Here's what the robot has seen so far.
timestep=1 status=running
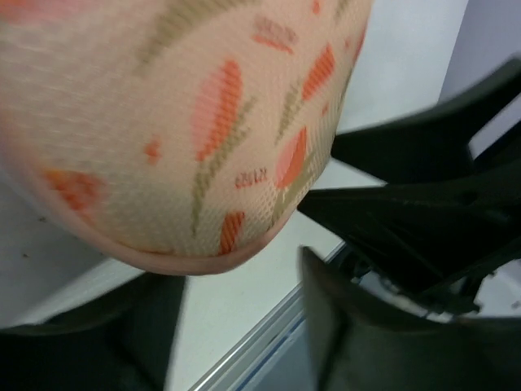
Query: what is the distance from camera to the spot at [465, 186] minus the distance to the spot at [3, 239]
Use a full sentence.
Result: From the viewpoint, the spot at [465, 186] is farther than the spot at [3, 239] by approximately 23 mm.
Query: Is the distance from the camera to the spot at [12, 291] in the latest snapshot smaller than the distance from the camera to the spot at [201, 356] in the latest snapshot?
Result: Yes.
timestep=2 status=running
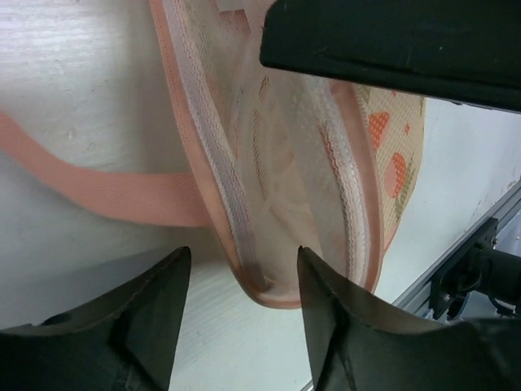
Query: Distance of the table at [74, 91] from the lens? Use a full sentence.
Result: Along the camera's viewing axis, the table at [74, 91] is 108 mm out.
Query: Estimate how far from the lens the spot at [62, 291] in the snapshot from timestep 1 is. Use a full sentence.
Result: The range from the camera to the spot at [62, 291] in the snapshot from timestep 1 is 133 mm.
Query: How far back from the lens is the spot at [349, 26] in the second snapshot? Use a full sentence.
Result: Measured from the camera, the spot at [349, 26] in the second snapshot is 62 mm away.
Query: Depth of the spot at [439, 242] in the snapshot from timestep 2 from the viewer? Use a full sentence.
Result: Seen from the camera, the spot at [439, 242] in the snapshot from timestep 2 lies at a depth of 371 mm.
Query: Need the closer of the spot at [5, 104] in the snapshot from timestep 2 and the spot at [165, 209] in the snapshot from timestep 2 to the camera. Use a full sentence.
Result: Out of the spot at [5, 104] in the snapshot from timestep 2 and the spot at [165, 209] in the snapshot from timestep 2, closest to the camera is the spot at [5, 104] in the snapshot from timestep 2.
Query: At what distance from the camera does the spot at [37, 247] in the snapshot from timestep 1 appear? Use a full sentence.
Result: The z-distance from the camera to the spot at [37, 247] in the snapshot from timestep 1 is 118 mm.
